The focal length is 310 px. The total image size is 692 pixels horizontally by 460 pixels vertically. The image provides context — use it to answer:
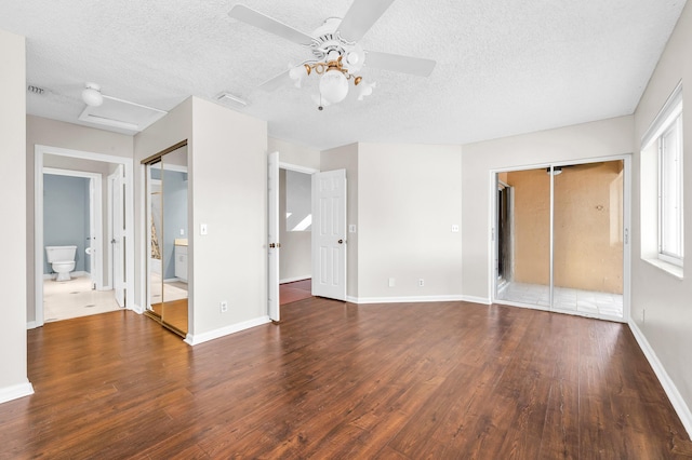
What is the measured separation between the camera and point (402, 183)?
16.0 feet

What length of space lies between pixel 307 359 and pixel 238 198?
1.89m

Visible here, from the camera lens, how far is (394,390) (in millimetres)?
2242

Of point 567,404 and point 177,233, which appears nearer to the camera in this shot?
point 567,404

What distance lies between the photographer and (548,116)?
363 cm

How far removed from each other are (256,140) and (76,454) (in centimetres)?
307

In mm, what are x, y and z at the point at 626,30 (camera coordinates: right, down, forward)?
(1857, -1320, 2059)

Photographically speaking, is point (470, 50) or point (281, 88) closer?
point (470, 50)

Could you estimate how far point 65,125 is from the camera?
3.85 metres

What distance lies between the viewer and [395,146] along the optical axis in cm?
485

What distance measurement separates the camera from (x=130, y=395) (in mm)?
2174

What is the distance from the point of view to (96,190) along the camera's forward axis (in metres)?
5.52

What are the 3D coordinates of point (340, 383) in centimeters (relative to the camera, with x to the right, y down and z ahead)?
(-4, 116, 233)

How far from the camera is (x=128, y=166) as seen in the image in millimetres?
4293

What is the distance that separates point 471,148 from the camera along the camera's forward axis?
480cm

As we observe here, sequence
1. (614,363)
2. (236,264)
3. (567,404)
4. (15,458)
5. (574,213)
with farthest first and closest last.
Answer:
1. (574,213)
2. (236,264)
3. (614,363)
4. (567,404)
5. (15,458)

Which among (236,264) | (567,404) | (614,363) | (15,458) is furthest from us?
(236,264)

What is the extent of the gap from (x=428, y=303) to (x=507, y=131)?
267 cm

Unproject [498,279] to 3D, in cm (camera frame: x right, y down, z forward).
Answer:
(235, 75, 477)

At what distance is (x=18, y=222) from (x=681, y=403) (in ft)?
14.7

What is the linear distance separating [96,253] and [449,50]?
6438 millimetres

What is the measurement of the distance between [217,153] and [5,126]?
1529 mm

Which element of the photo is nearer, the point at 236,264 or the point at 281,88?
the point at 281,88
